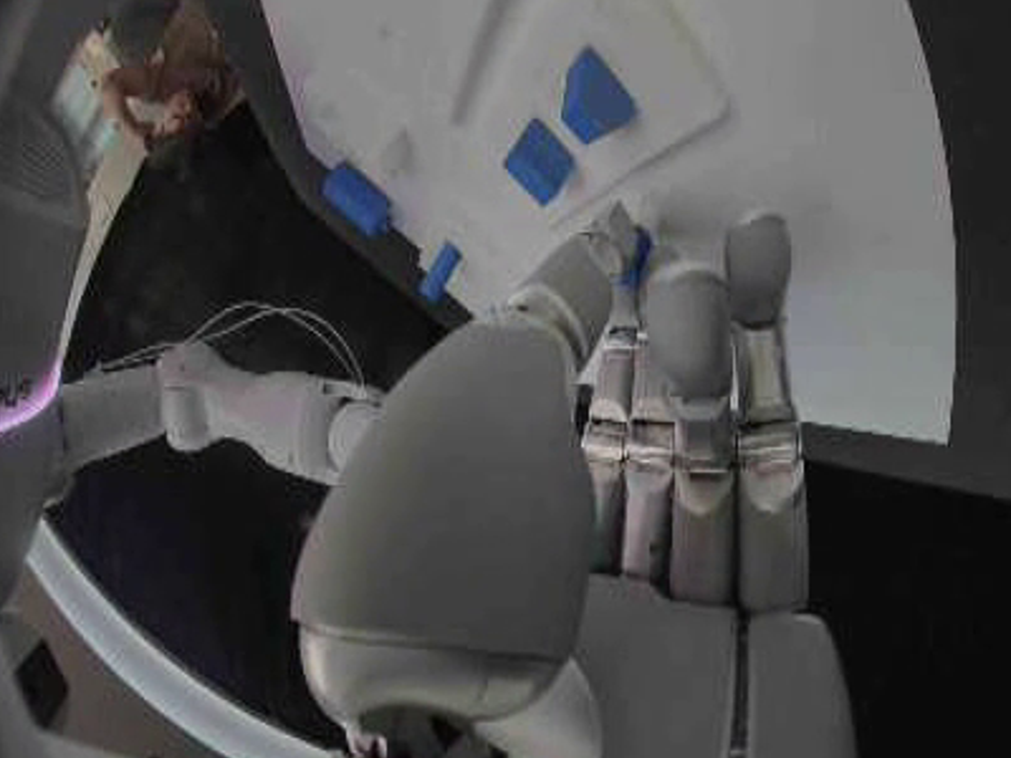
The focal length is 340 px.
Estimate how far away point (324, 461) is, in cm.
36.4
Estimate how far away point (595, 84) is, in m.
0.081
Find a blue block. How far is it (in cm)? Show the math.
Position in the image: (597, 104)
Edge pixels: (568, 71), (616, 131)
Apparent size = √((616 − 568)² + (131 − 71)²) = 77 px
True size ≈ 1.9 cm
Distance = focal length × true size ÷ apparent size = 340 × 1.9 ÷ 77 = 8.4 cm
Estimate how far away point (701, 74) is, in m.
0.072
